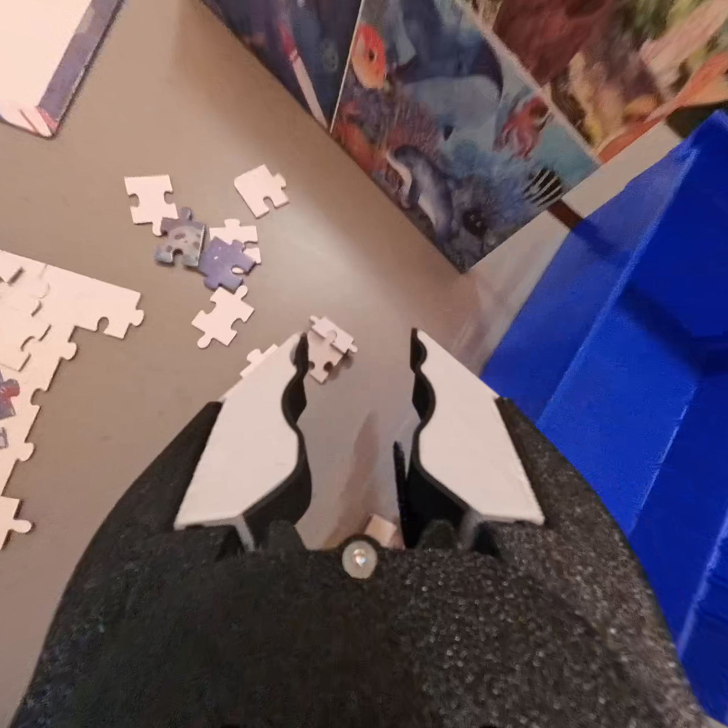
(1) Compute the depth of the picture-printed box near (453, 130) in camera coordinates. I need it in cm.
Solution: Seen from the camera, the picture-printed box near (453, 130) lies at a depth of 18.0cm.
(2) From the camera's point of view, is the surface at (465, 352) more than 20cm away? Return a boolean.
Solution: True
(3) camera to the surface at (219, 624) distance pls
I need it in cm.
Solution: The surface at (219, 624) lies at roughly 4.4cm from the camera.
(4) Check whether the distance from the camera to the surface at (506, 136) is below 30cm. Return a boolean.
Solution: True
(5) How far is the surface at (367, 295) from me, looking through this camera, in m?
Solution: The range from the camera to the surface at (367, 295) is 0.232m.
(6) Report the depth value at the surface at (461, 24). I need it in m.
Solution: Measured from the camera, the surface at (461, 24) is 0.146m away.
